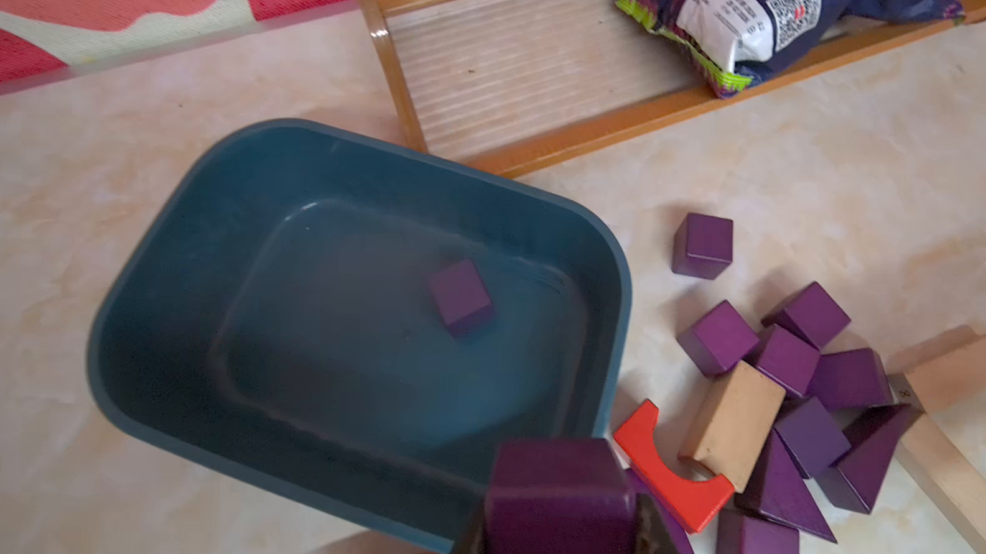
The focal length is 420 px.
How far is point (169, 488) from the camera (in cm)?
23.2
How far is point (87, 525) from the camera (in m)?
0.23
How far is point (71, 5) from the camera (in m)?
0.32
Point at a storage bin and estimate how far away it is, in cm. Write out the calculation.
Position in the image: (168, 302)
Edge pixels: (136, 250), (609, 412)
Apparent size = √((609 - 136)² + (412 - 250)²) = 500 px
Actual size ≈ 24.4 cm
Depth = focal length · actual size / apparent size = 420 · 24.4 / 500 = 20.5 cm
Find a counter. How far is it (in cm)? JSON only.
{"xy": [124, 528], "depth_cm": 22.5}
